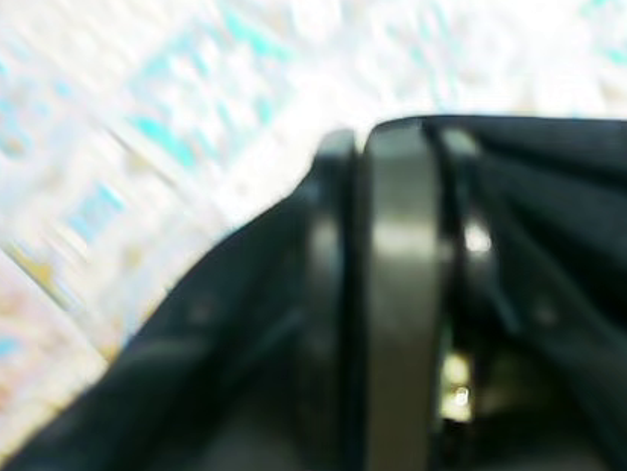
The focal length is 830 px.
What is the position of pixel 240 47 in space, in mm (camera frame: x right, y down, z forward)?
(-36, -97, 433)

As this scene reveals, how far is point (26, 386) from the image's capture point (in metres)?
0.381

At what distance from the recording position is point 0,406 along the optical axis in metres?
0.379

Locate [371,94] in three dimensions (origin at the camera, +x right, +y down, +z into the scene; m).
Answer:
(0.030, -0.069, 0.406)

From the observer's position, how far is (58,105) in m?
0.440

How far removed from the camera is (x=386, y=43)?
1.369 feet

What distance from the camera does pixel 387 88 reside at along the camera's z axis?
40.6 cm

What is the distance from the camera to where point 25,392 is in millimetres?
379

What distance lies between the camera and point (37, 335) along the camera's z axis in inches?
15.36

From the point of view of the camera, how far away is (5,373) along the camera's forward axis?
38.5 cm

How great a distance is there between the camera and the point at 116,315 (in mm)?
386

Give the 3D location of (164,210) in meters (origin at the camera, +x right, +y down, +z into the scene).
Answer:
(-0.069, -0.012, 0.402)
